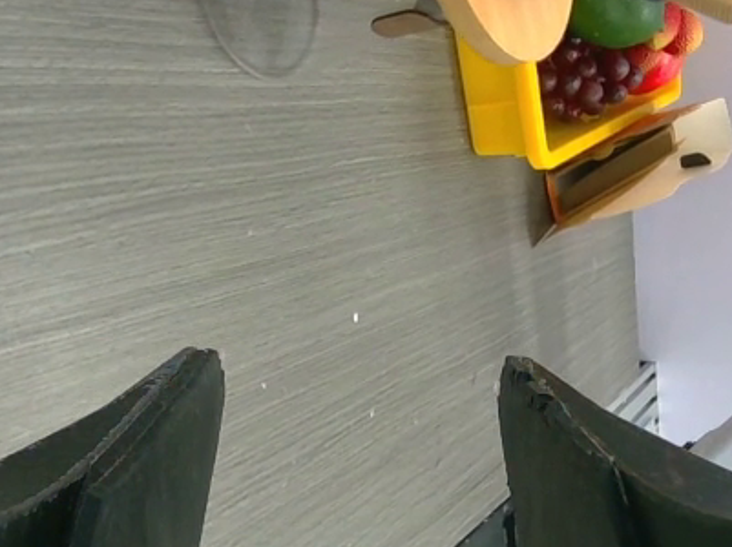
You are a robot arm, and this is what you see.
Operator: What depth does the camera see pixel <721, 245> at?
A: 37.0cm
B: 81.0cm
Robot: B
Operator: Is pixel <61, 385> less than 20cm away from where the picture was taken?
A: No
B: Yes
Robot: A
Operator: Depth of pixel <656, 427> from the viewer?
A: 89.9cm
B: 63.2cm
Robot: A
Operator: Are the camera and pixel <366, 97> separated by more than 30cm?
A: No
B: Yes
Robot: B
Operator: what is distance of pixel <95, 372> to the camera
A: 54.9cm
B: 15.8cm
C: 29.5cm
D: 102.1cm
Robot: C
Operator: Guess how far pixel <148, 458> is from the lens.
A: 19.8cm
B: 9.9cm
C: 39.7cm
D: 4.9cm
Robot: B
